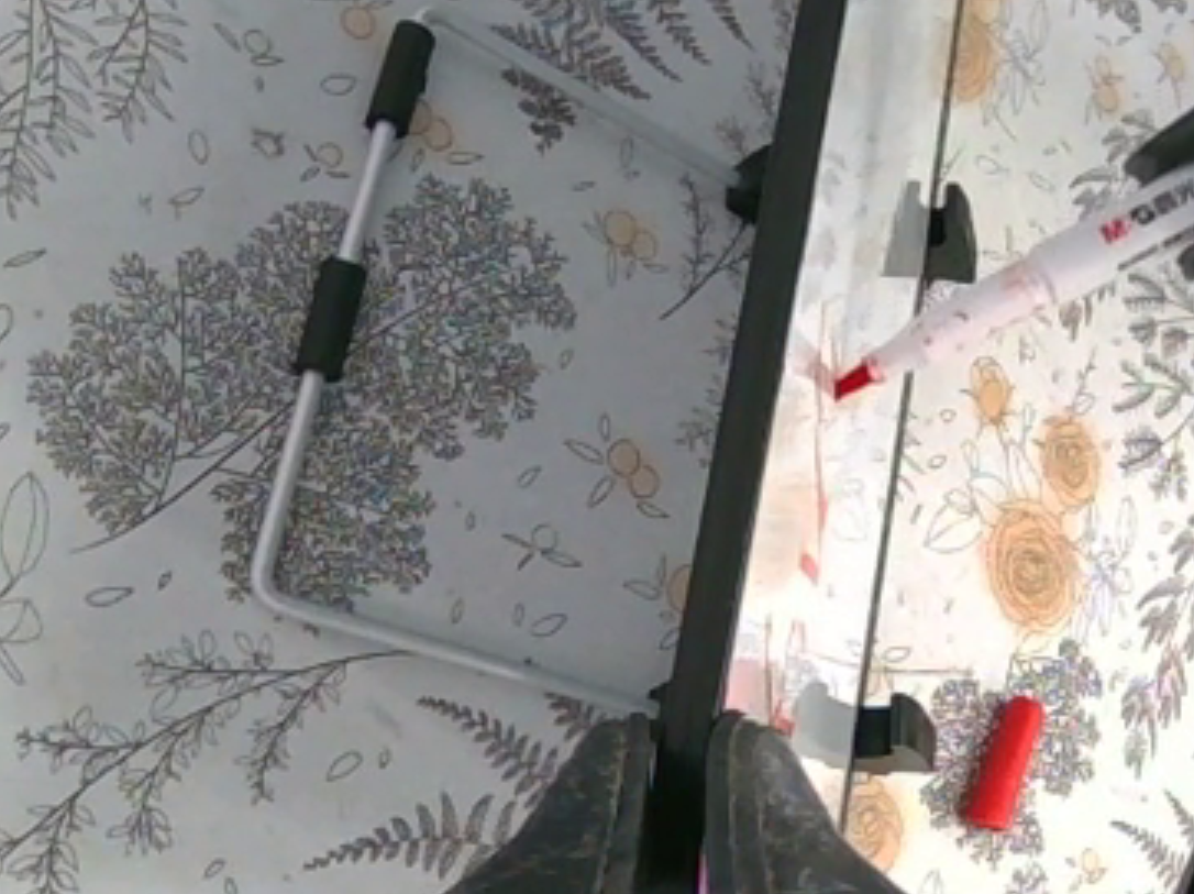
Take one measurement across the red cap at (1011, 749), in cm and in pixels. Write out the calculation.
True span ≈ 4.1 cm
Edge pixels: (980, 827), (1032, 698)
Apparent span = √((1032 - 980)² + (827 - 698)²) = 139 px
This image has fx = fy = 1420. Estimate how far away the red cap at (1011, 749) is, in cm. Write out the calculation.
Depth = focal length · true span / apparent span = 1420 · 4.1 / 139 = 41.9 cm
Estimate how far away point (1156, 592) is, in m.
0.469
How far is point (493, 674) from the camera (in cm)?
32.5
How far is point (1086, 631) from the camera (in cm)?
44.7
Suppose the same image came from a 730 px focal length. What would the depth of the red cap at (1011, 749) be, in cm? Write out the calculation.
Depth = focal length · true span / apparent span = 730 · 4.1 / 139 = 21.5 cm
